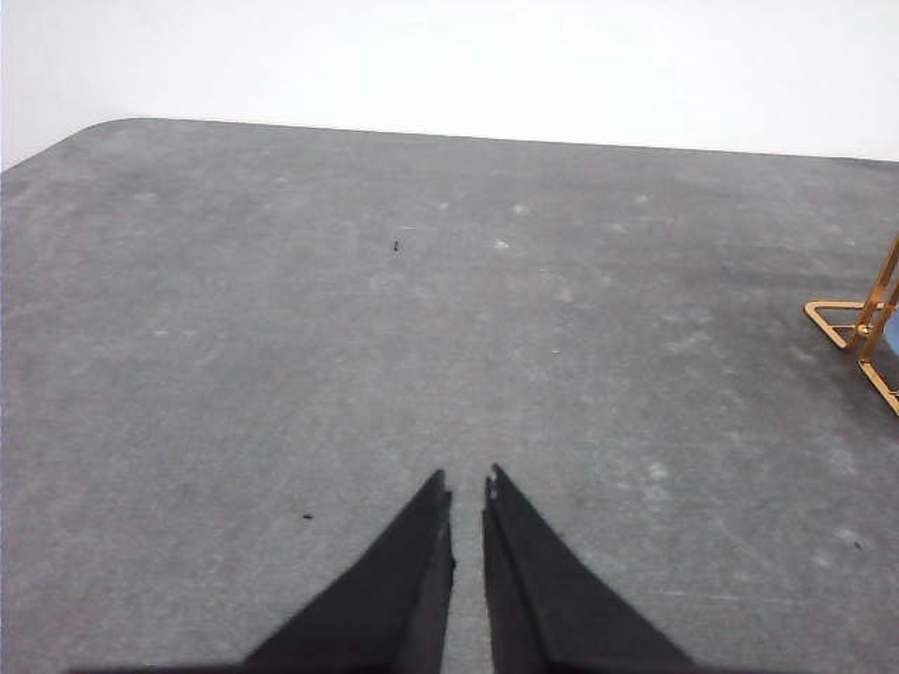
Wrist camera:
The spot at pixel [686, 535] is 0 cm above the tabletop.
